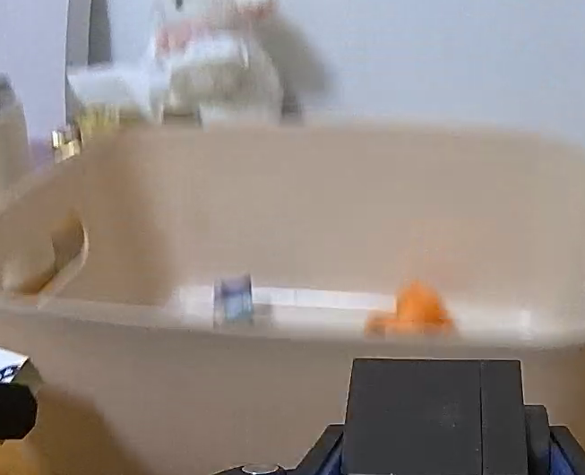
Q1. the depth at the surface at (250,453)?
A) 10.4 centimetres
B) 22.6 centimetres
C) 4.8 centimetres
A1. B

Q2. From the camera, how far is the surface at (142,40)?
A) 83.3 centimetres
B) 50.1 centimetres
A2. A

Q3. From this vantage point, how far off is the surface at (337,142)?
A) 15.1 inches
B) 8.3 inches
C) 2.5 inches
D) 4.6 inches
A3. A

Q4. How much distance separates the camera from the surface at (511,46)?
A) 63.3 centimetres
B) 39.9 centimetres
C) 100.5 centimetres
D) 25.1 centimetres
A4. A

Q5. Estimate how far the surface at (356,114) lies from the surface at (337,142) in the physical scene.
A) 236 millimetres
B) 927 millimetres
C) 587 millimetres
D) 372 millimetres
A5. D

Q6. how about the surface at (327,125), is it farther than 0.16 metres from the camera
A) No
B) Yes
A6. B

